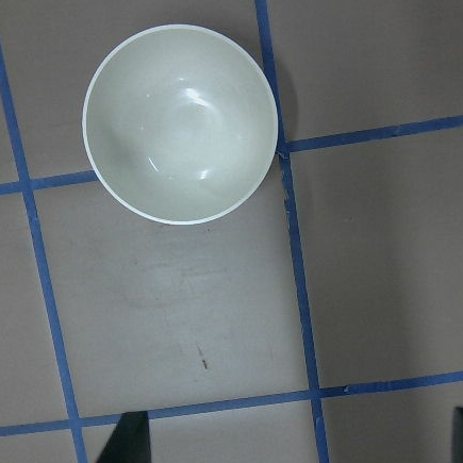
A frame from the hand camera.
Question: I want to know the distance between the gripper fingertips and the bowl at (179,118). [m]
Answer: 0.344 meters

